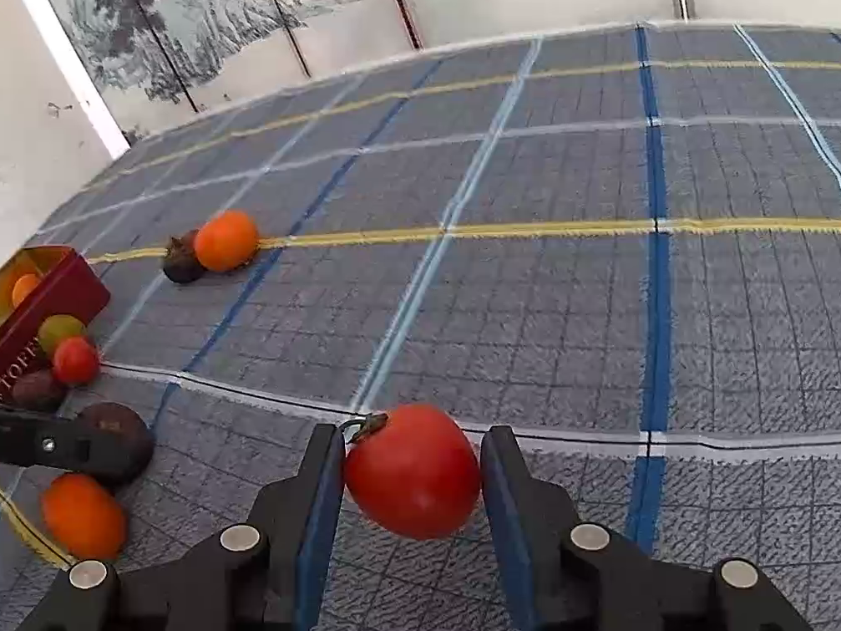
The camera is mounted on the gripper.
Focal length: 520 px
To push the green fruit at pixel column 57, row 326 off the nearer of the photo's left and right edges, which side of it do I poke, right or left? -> right
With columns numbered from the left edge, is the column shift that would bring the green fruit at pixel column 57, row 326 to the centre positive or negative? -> positive
